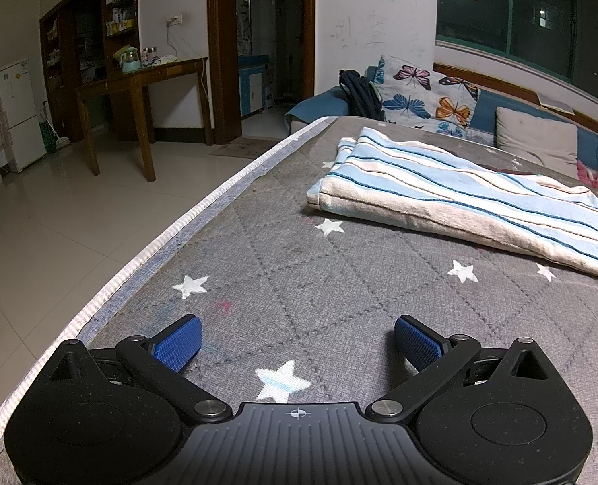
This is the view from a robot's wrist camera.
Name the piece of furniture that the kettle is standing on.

The wooden desk

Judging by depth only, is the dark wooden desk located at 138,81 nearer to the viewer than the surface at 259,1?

Yes

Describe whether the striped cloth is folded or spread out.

The striped cloth is folded.

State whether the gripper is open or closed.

The gripper is open.

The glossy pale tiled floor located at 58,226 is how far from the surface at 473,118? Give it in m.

2.59

